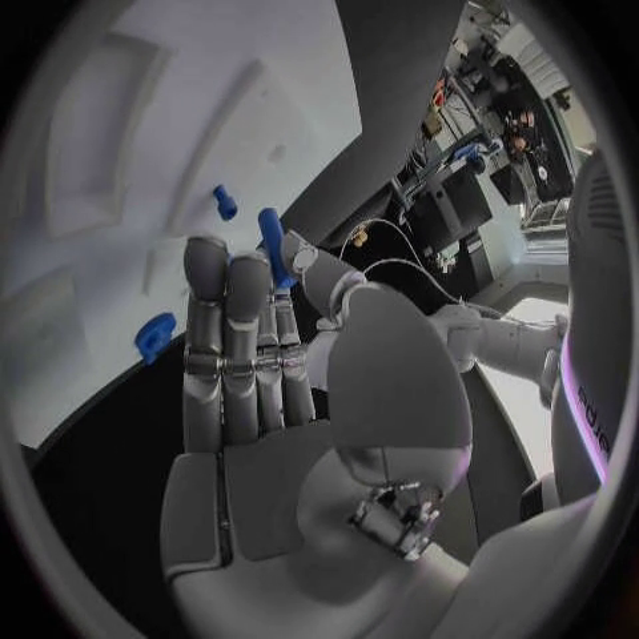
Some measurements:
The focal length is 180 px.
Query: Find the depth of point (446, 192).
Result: 29.5 in.
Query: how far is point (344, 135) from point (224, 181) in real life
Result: 5.4 in.
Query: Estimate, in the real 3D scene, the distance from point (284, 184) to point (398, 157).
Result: 13.4 in.
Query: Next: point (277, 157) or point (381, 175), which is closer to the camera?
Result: Point (277, 157).
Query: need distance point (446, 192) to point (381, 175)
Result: 28.8 in.
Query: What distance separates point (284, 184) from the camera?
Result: 6.7 in.
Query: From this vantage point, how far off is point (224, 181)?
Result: 4.2 in.
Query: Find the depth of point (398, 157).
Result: 13.1 in.
